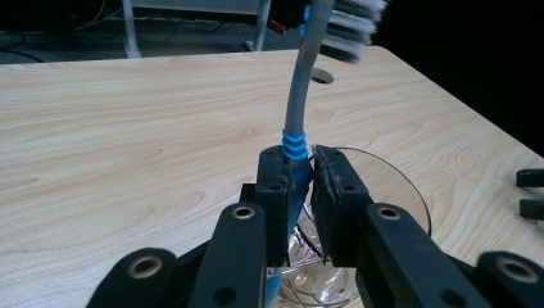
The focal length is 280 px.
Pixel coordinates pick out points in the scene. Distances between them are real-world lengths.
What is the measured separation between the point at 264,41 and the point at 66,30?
1180 mm

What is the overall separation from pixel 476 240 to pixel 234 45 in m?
1.808

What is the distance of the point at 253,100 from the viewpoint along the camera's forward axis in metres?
0.364

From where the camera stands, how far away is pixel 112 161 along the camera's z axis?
251 mm

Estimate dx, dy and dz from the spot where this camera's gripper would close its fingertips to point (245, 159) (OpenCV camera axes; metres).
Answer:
(-0.037, -0.002, 0.176)

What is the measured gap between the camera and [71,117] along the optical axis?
275 mm

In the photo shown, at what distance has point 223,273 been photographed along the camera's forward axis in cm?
5.3

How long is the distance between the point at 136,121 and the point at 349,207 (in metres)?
0.275

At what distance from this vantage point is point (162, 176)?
9.93 inches

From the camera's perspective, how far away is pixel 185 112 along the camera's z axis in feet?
1.046

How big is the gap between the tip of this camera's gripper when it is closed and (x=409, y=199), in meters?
0.094

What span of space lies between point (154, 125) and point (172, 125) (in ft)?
0.059

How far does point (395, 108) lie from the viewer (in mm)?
438

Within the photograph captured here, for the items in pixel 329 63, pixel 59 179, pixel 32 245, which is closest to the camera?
pixel 32 245

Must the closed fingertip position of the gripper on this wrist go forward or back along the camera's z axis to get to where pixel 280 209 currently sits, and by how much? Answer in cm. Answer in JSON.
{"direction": "back", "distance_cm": 3.4}

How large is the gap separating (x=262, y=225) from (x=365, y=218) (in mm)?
27

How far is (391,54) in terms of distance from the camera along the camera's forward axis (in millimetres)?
600

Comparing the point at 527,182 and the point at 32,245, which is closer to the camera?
the point at 32,245

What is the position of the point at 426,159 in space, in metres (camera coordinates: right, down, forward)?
(0.202, 0.007, 0.362)

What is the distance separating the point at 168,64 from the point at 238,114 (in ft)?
0.427

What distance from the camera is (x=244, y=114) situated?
13.39 inches

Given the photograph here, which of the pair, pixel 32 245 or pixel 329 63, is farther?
pixel 329 63

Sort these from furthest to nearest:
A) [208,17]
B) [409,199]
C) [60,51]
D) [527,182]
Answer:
1. [208,17]
2. [60,51]
3. [527,182]
4. [409,199]

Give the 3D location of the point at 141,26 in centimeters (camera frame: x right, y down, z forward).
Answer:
(-81.8, -80.2, 173.3)

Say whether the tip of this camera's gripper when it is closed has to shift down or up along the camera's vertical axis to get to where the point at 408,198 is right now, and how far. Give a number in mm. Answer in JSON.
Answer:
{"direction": "down", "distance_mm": 19}

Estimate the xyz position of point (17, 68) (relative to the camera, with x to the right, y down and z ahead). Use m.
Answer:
(-0.280, -0.094, 0.304)

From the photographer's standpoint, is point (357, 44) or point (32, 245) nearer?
point (357, 44)
